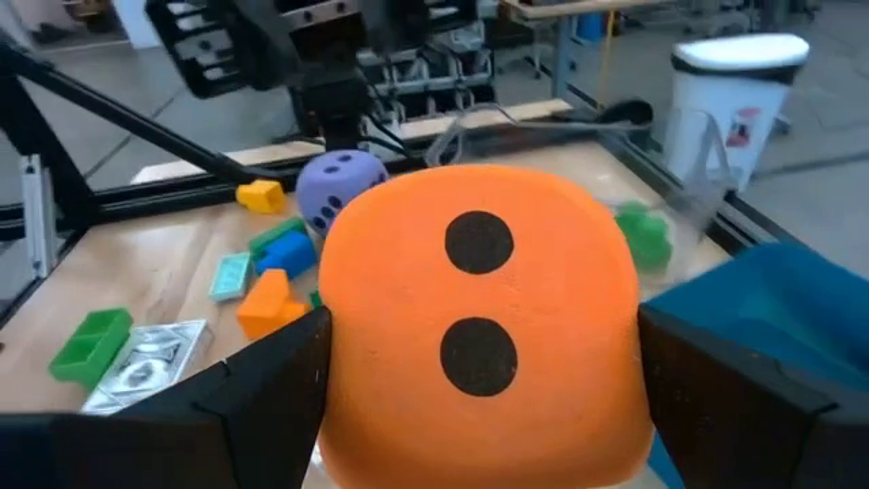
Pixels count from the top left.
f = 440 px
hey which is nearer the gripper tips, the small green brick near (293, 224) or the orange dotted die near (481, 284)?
Go with the orange dotted die.

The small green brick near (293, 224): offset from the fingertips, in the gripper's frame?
Go 169 mm left, 93 mm down and 363 mm forward.

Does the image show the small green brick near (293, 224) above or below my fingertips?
In the image, the small green brick near (293, 224) is above the fingertips.

